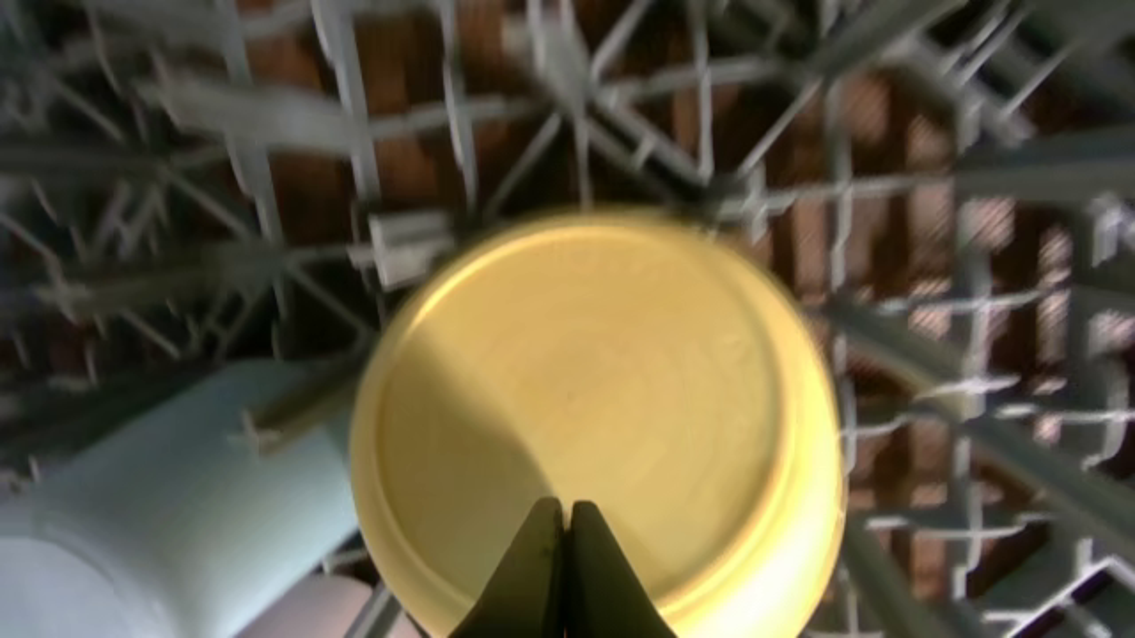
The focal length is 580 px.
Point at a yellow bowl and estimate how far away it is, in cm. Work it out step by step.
Location: (596, 371)
Opposite edges: (353, 425), (836, 428)
Span in the image = sqrt((836 - 353)^2 + (428 - 425)^2) = 483 px
True span: about 9.6 cm
Depth = focal length * true span / span in the image = 580 * 9.6 / 483 = 11.5 cm
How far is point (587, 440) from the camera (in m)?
0.114
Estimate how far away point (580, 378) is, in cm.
11.7
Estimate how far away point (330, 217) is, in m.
0.204
